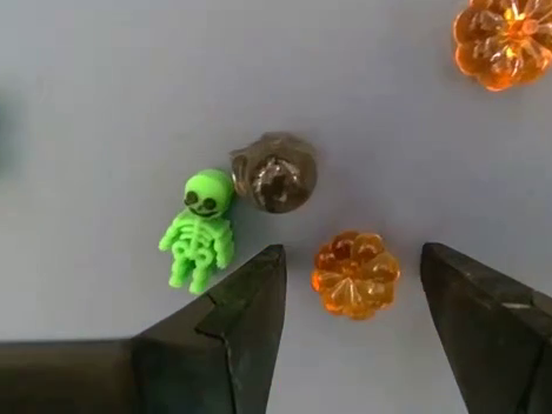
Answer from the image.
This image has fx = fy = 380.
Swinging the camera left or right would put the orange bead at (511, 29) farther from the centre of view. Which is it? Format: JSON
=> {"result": "left"}
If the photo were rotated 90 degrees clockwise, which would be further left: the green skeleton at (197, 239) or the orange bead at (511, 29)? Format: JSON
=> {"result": "the green skeleton"}
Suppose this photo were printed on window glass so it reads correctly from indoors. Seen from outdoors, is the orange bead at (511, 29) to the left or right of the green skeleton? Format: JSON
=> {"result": "left"}
